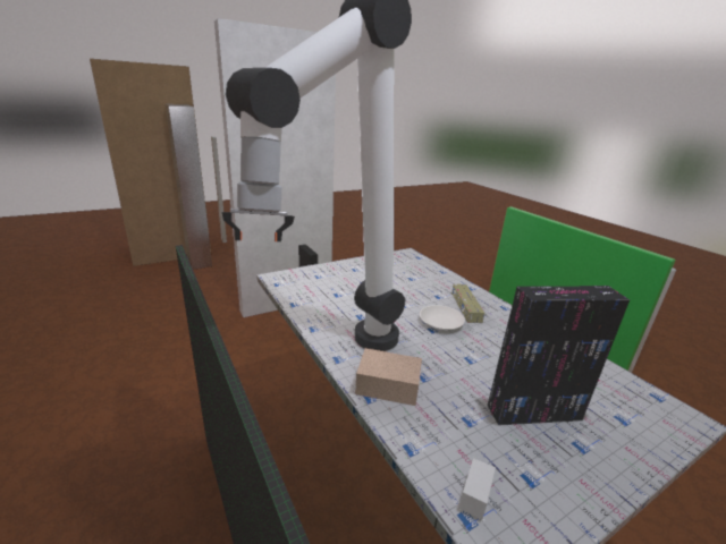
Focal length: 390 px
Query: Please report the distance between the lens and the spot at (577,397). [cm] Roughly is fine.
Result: 79
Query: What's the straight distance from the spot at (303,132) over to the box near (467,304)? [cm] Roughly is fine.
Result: 144
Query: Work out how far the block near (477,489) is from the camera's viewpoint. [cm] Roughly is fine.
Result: 62
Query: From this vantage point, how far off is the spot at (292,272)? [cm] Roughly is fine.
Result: 141
